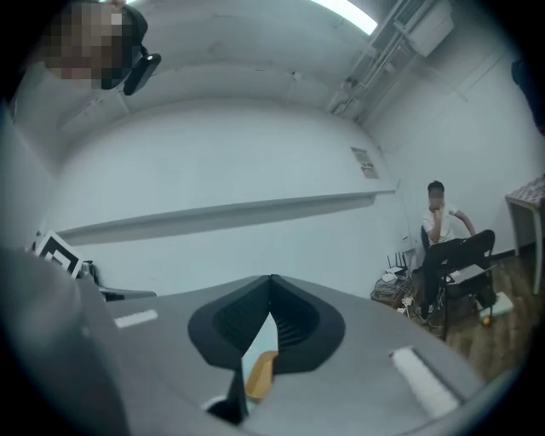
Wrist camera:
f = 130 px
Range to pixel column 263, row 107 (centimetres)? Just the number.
141.6
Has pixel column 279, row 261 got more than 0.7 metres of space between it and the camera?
Yep.
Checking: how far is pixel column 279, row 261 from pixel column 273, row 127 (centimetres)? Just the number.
145.3
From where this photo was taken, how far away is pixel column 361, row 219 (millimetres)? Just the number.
1428
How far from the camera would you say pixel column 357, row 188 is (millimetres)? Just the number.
1359
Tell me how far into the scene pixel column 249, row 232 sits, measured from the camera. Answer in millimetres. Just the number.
1108
